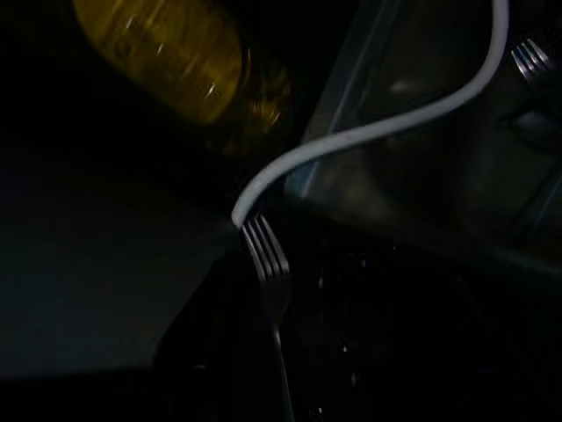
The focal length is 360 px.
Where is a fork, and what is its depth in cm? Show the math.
Pixel: (533, 61)
Endpoints: (520, 42), (542, 75)
Size in the image = √((542 − 520)² + (75 − 42)²) = 40 px
Real size ≈ 4.2 cm
Depth = focal length × real size / size in the image = 360 × 4.2 / 40 = 37.8 cm
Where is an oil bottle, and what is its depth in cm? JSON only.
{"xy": [182, 48], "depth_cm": 21.9}
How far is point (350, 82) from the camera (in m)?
0.26
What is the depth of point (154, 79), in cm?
22.1
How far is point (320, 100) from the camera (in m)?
0.25
